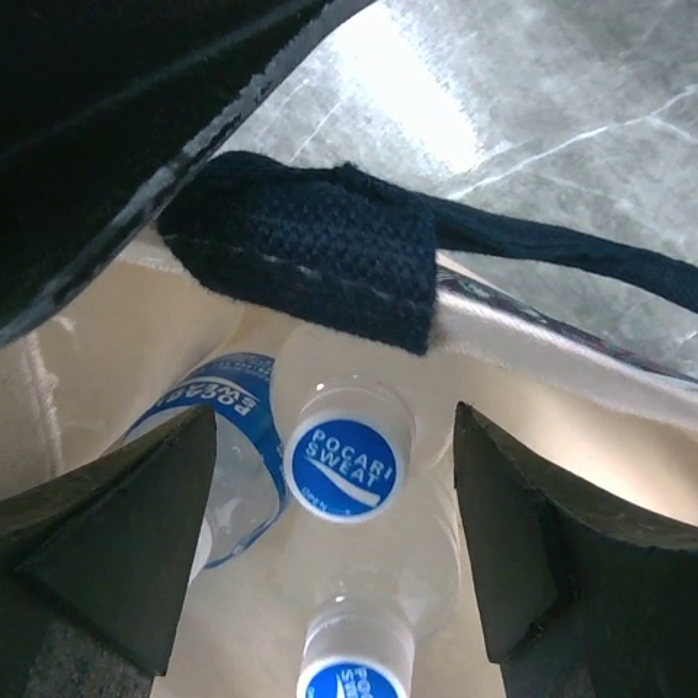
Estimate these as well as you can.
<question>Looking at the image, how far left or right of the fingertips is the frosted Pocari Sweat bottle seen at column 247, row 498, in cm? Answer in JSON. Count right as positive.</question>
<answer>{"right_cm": -2.7}</answer>
